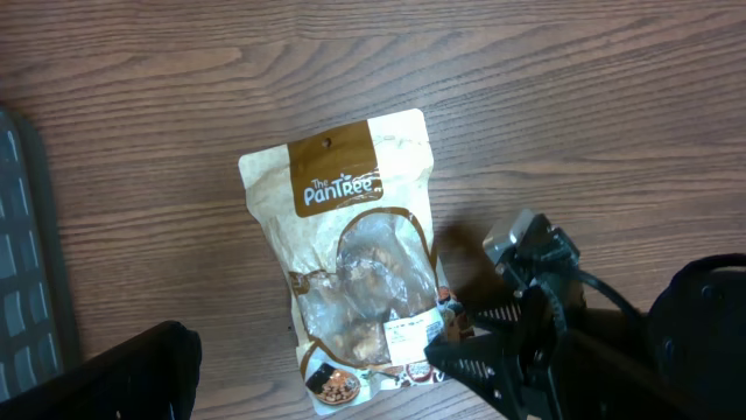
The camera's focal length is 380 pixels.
In the photo, the white barcode label at (407, 336) is found to the right of the gripper.
Relative to my fingers, the bag at (349, 257) is on my left.
The approach depth from the fingertips to the white barcode label at (407, 336) is about 15.5 centimeters.
The remaining forward travel before the fingers are even with the bag at (349, 257) is 18.3 centimeters.
